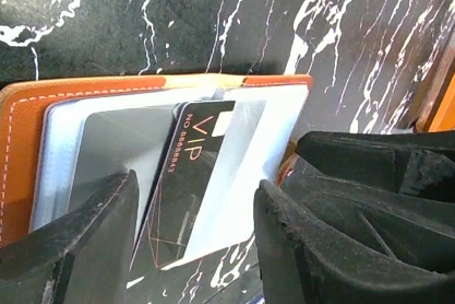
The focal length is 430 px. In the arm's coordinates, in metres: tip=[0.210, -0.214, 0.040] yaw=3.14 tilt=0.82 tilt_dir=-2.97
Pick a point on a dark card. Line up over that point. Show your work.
Dark card: at (202, 121)
Where the gripper would land: (163, 163)
Error right in the picture: about 0.019 m
Error up in the picture: about 0.008 m
Picture right, in the arm's axes = (cos(yaw), sin(yaw)) = (cos(3.14), sin(3.14)) = (-1.000, 0.002)
Picture up, in the arm's axes = (-sin(yaw), cos(yaw)) = (-0.002, -1.000)
Move = error right * picture right + error up * picture up = 0.019 * (-1.000, 0.002) + 0.008 * (-0.002, -1.000) = (-0.019, -0.008) m
New position = tip + move = (0.210, -0.214) + (-0.019, -0.008) = (0.191, -0.222) m
Length of the move = sqrt((-0.019)^2 + (-0.008)^2) = 0.021 m
Lined up already (within 0.02 m)? 0.021 >= 0.02, so no
